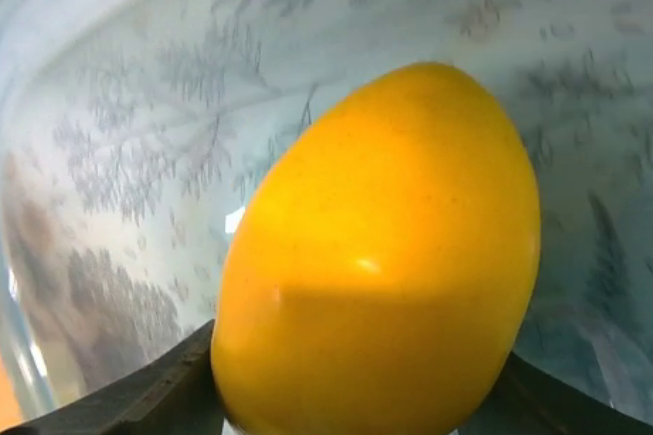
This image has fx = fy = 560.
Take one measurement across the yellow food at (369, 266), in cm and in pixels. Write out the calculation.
Real size ≈ 5.3 cm
Edge pixels: (243, 216), (518, 326)
Size in pixels = √((518 − 243)² + (326 − 216)²) = 296 px
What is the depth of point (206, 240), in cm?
22.2
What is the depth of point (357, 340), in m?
0.088
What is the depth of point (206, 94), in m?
0.197
